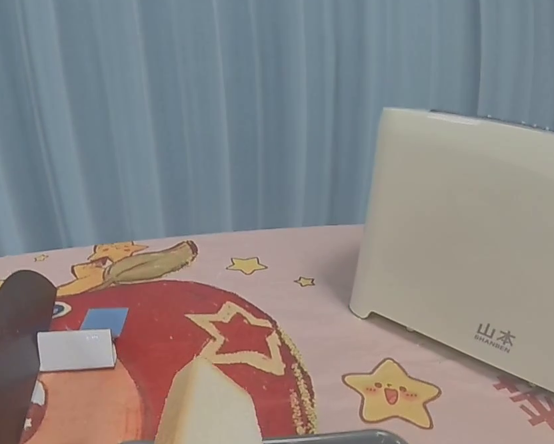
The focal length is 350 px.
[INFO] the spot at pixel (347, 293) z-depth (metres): 0.322
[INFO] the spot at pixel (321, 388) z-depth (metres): 0.206
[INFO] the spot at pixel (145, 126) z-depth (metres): 0.833
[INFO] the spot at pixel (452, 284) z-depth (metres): 0.233
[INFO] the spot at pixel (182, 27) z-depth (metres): 0.786
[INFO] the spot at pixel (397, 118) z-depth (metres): 0.239
